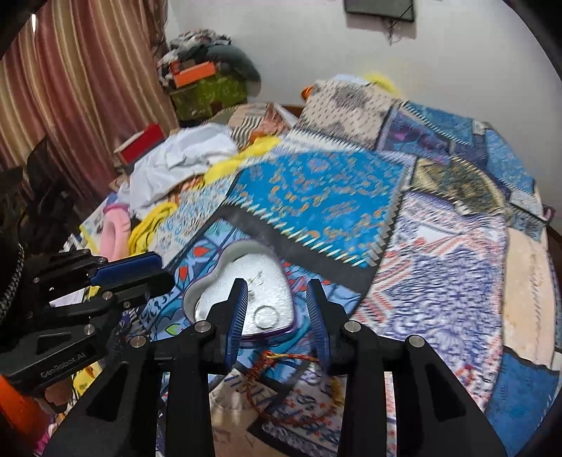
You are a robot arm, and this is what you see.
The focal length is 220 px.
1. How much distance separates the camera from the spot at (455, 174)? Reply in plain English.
28.9 centimetres from the camera.
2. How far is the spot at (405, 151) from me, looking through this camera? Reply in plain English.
Approximately 43.8 centimetres.
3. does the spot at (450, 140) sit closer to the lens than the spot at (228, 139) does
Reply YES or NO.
YES.
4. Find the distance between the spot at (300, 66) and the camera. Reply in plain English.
Roughly 115.4 centimetres.
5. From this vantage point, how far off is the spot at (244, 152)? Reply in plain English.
Estimated at 51.7 centimetres.
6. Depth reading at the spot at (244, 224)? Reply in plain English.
Its depth is about 25.5 centimetres.
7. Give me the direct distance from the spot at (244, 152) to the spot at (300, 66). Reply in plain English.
It comes to 115.3 centimetres.
